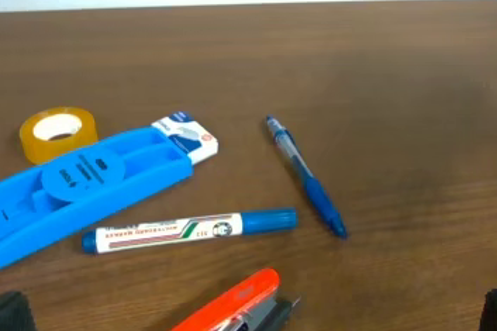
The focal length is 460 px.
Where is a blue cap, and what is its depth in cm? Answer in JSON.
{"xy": [272, 220], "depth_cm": 31.2}
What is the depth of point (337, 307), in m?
0.278
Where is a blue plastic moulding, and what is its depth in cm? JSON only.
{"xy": [54, 199], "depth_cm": 29.1}
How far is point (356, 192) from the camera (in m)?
0.359
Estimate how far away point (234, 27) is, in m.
0.568
